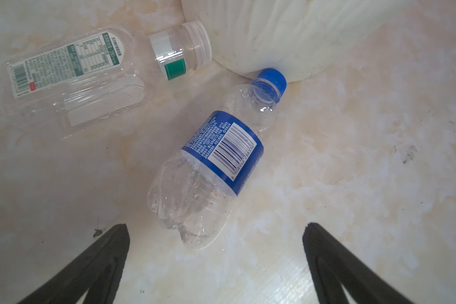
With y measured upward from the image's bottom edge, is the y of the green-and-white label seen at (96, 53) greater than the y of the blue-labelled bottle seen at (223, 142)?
Yes
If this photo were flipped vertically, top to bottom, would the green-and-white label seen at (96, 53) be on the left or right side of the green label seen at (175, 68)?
Left
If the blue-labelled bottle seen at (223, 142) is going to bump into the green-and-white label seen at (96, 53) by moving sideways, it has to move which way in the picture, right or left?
Left
